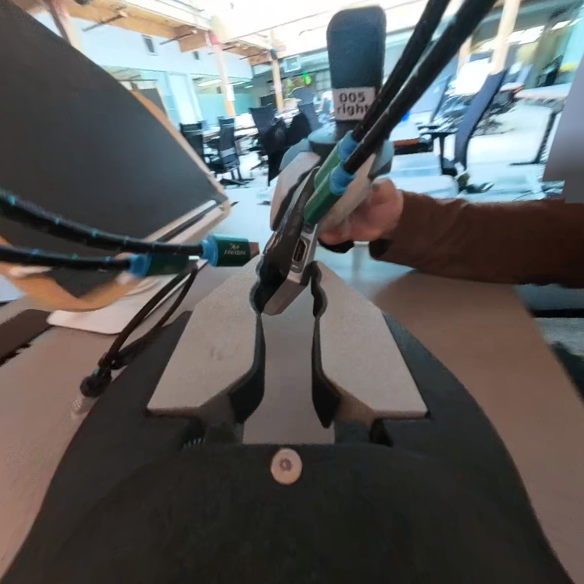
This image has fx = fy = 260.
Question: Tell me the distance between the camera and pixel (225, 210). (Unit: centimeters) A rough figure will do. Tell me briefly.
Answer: 44cm from the camera.

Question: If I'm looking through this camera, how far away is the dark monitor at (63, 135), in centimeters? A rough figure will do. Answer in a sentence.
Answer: The depth is 28cm.

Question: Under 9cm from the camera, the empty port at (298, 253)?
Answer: nope

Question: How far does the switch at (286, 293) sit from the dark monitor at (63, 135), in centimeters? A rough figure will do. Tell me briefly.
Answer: Around 34cm, point to point.

